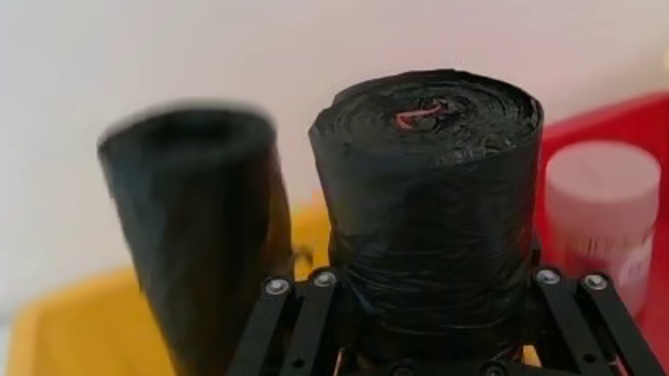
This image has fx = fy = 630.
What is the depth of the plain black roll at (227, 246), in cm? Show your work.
Actual size ≈ 4.4 cm
Opposite edges: (136, 276), (290, 226)
Apparent size = √((290 − 136)² + (276 − 226)²) = 162 px
Depth = focal length × actual size ÷ apparent size = 630 × 4.4 ÷ 162 = 17.1 cm
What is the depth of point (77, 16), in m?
0.301
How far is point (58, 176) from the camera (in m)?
0.329
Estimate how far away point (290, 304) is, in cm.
14.9
